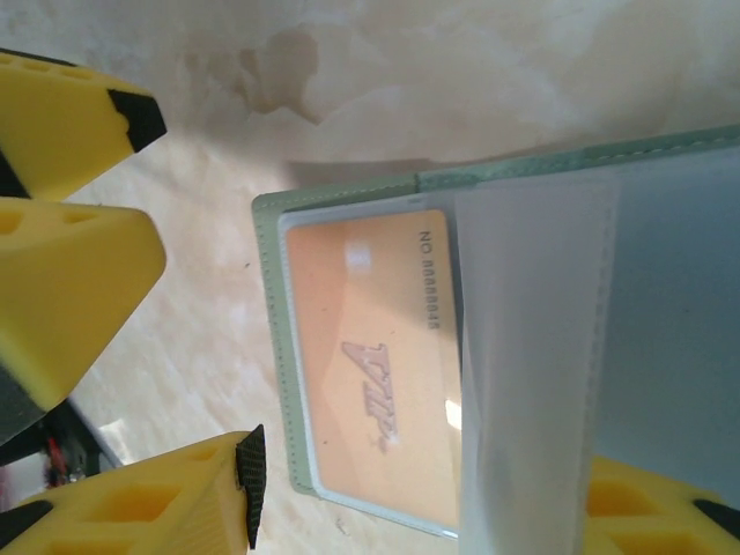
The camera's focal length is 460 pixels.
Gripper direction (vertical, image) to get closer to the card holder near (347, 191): up.
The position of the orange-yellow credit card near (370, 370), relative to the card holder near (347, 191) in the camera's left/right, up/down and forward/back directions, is 0.007 m to the right, 0.052 m down and 0.004 m back.
